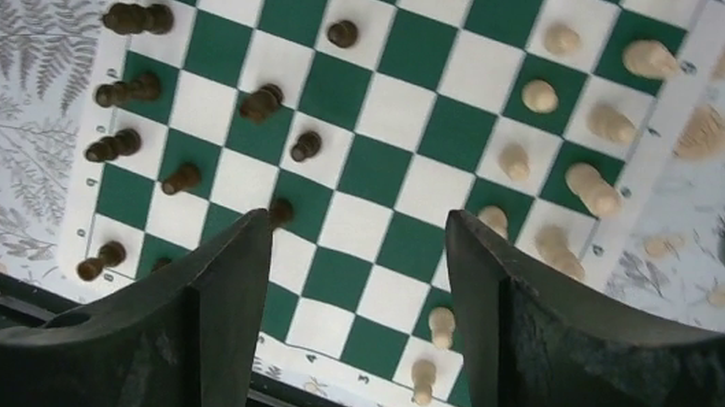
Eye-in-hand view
As seen in the picture, which way should the gripper move horizontally to close the gap between itself and the dark brown pawn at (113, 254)? Answer: Left.
Would a 6.3 in advance of the gripper push its fingertips past the spot where they're even with the dark brown pawn? Answer: Yes.
